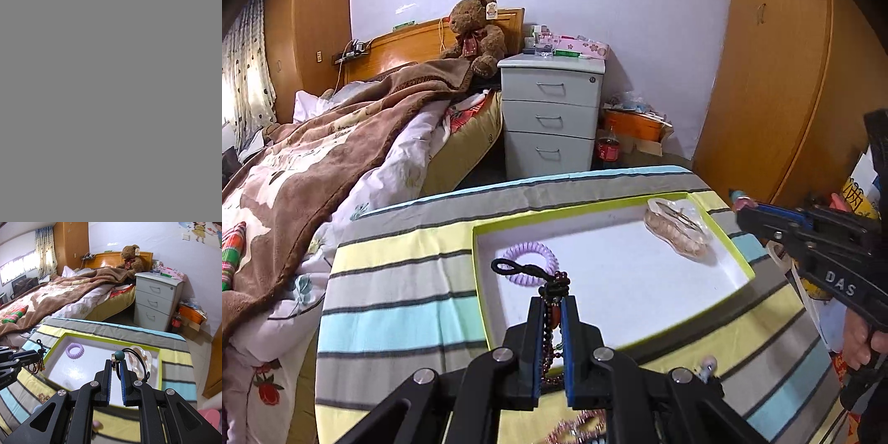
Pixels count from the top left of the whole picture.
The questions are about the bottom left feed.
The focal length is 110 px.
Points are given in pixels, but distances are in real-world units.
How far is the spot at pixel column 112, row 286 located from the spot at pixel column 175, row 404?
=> about 99.6 centimetres
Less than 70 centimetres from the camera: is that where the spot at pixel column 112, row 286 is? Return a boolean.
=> false
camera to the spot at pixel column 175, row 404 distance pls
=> about 4.7 centimetres
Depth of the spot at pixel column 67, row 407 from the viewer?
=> about 6.0 centimetres
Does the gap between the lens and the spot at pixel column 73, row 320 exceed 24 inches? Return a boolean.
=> false
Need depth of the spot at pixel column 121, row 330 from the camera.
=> about 34.3 centimetres
